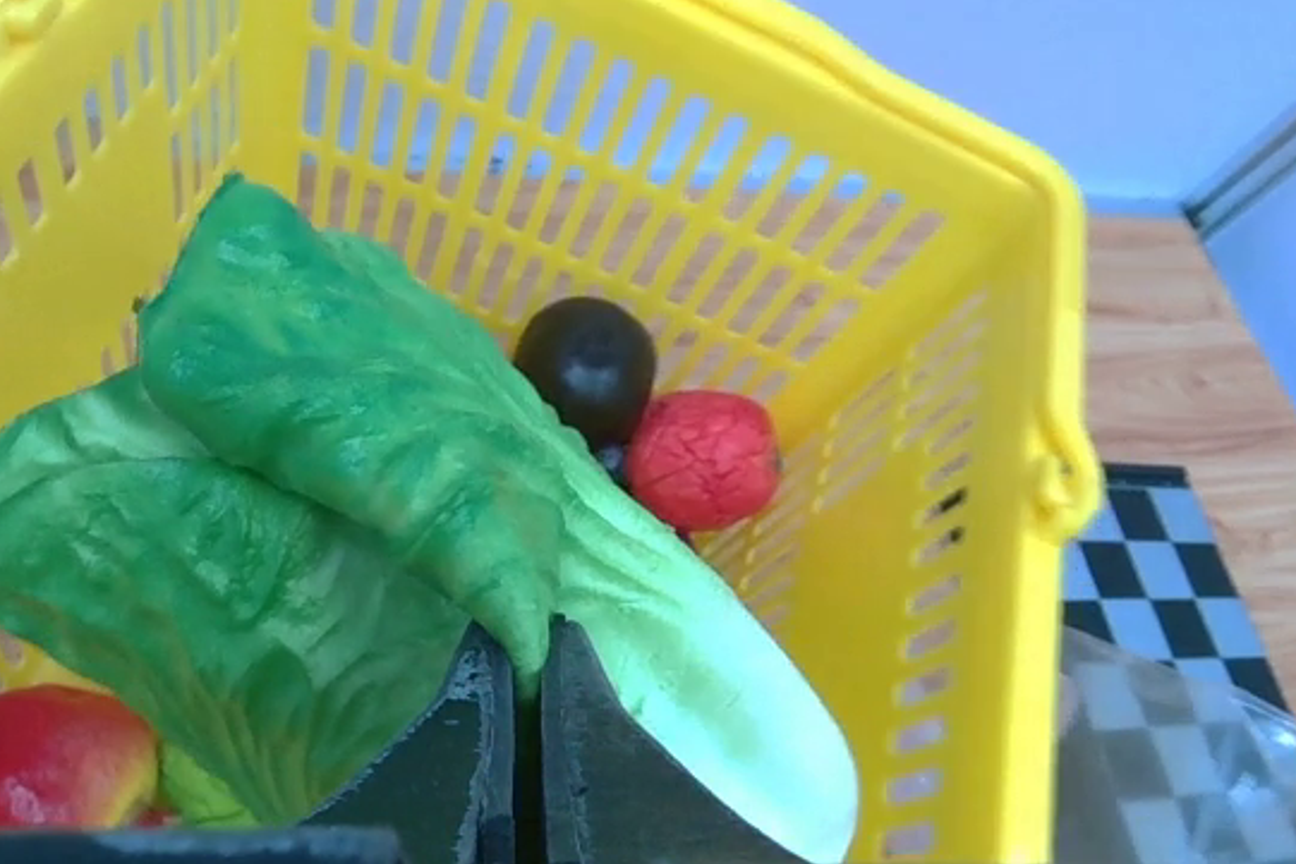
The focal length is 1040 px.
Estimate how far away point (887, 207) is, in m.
0.404
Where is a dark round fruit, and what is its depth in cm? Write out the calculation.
Pixel: (583, 348)
Edge pixels: (540, 311), (640, 411)
Span in pixels = √((640 - 540)² + (411 - 311)²) = 141 px
Physical span ≈ 6.0 cm
Depth = focal length · physical span / span in pixels = 1040 · 6.0 / 141 = 44.3 cm
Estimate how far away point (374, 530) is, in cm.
13.5
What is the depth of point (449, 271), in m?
0.465
